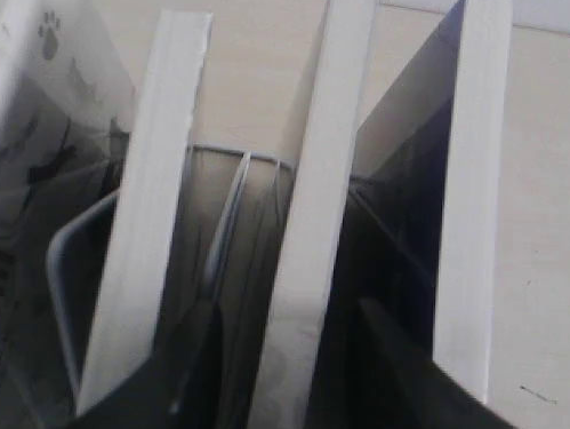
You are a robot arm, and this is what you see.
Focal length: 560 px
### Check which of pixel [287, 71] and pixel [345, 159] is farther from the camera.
pixel [287, 71]

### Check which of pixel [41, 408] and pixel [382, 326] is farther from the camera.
pixel [41, 408]

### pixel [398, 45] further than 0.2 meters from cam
yes

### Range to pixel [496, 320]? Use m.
0.323 meters

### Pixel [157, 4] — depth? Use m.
0.353 meters

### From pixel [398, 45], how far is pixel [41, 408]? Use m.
0.286 meters

